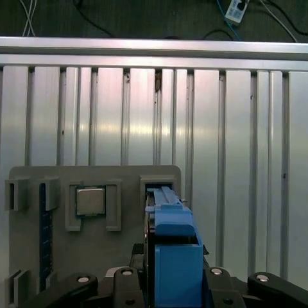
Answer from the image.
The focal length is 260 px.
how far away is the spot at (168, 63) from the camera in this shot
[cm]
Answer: 32.0 centimetres
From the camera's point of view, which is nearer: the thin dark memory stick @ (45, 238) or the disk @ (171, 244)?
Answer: the disk
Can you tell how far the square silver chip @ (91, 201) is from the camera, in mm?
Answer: 294 millimetres
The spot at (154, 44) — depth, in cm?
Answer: 31.9 centimetres
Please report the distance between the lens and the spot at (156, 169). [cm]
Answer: 30.6 centimetres
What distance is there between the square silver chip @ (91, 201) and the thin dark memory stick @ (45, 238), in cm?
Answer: 6.6 centimetres
